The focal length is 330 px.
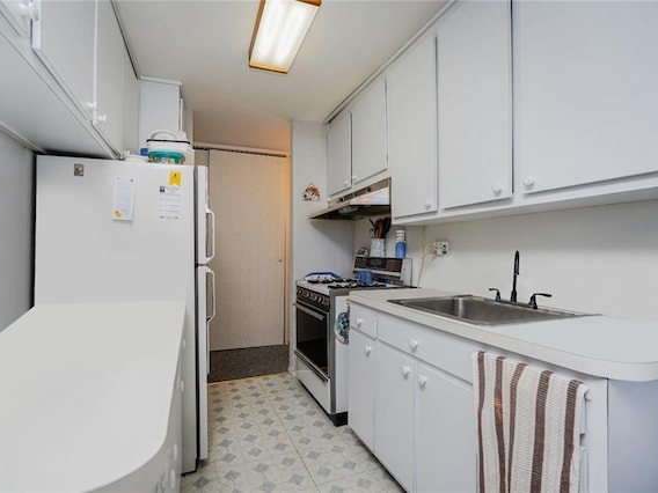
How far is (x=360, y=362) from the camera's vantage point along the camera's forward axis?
1.91 meters

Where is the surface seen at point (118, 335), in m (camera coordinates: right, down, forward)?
(-0.64, 0.27, 0.97)

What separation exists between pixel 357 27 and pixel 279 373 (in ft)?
9.08

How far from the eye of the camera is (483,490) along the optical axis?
109 centimetres

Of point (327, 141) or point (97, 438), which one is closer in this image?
point (97, 438)

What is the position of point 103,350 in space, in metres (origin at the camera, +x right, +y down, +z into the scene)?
(-0.58, 0.27, 0.82)

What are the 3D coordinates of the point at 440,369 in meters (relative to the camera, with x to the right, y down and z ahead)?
(0.43, 0.48, 1.31)

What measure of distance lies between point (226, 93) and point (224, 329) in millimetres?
2479

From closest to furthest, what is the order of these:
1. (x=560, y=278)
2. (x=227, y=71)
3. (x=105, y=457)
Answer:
(x=105, y=457) < (x=560, y=278) < (x=227, y=71)

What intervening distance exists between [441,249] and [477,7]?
125cm

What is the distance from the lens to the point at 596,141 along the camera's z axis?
110cm

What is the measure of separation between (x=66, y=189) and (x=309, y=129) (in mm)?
2133

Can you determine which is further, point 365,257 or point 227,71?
point 365,257

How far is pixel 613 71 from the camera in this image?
1047 millimetres

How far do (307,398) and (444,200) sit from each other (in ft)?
5.96

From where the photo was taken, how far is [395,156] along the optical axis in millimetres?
2111

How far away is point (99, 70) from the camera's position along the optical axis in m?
1.35

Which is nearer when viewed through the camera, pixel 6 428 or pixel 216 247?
pixel 6 428

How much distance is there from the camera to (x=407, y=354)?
1.50 meters

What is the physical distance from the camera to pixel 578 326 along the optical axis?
114 centimetres

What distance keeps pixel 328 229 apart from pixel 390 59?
152 cm

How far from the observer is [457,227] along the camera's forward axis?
6.75 feet

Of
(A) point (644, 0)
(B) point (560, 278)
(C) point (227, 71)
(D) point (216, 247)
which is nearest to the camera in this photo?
(A) point (644, 0)
